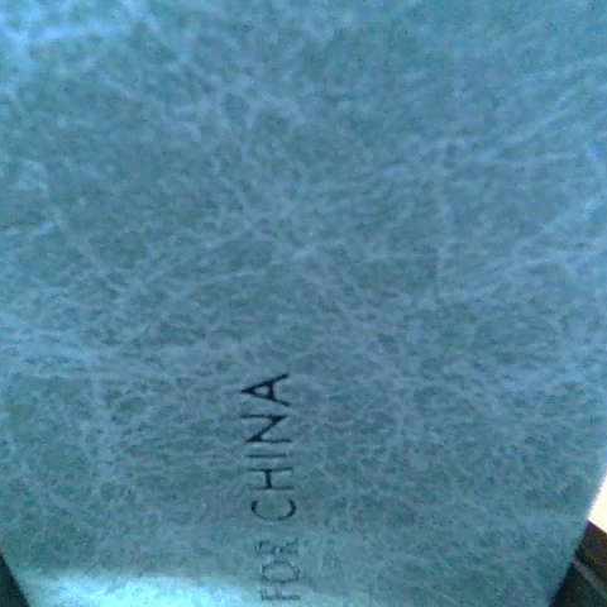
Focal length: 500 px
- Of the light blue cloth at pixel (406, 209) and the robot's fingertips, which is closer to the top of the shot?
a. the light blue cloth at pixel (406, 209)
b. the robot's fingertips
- a. the light blue cloth at pixel (406, 209)
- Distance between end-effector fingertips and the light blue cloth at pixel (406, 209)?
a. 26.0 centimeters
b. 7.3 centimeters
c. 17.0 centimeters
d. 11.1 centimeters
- b. 7.3 centimeters
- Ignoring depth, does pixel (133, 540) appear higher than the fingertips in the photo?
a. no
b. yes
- a. no
